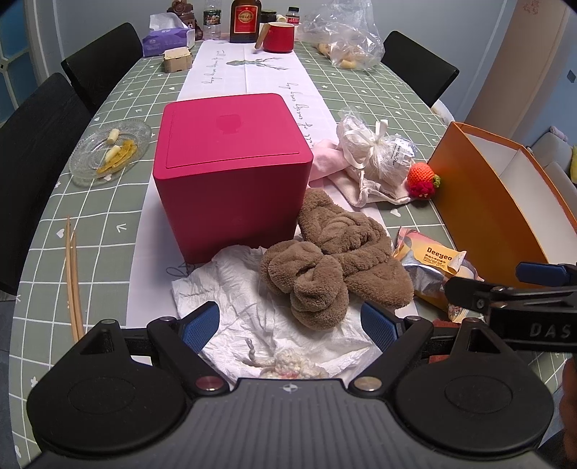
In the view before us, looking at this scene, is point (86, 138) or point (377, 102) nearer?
point (86, 138)

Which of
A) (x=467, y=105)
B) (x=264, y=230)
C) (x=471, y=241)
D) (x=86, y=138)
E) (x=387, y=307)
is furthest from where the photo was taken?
(x=467, y=105)

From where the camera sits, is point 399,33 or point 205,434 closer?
point 205,434

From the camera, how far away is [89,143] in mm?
334

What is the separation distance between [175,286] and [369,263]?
17.1 cm

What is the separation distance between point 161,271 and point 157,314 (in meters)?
0.045

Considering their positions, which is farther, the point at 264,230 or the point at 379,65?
the point at 379,65

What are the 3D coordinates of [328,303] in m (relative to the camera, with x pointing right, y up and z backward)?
(0.027, -0.045, -0.186)

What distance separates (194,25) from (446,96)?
130.9 cm

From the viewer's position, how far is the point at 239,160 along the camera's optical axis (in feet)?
0.585

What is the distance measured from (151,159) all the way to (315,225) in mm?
261

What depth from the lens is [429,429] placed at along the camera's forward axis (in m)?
0.039

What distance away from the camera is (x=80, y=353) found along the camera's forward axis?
62 mm

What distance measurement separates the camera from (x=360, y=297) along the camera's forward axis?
0.716 feet

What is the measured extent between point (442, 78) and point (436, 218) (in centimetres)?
52.0

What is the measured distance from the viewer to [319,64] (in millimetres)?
629

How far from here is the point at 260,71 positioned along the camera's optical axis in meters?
0.548

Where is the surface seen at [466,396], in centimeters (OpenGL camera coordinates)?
(4.2, -3.7, -4.6)

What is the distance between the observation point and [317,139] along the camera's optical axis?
0.399 meters

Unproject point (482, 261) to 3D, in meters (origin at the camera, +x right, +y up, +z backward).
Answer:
(0.235, -0.025, -0.267)

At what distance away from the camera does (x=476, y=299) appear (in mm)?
118

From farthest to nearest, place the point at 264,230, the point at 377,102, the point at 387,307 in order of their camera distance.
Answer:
the point at 377,102
the point at 264,230
the point at 387,307

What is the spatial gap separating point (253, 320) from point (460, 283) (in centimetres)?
15.8
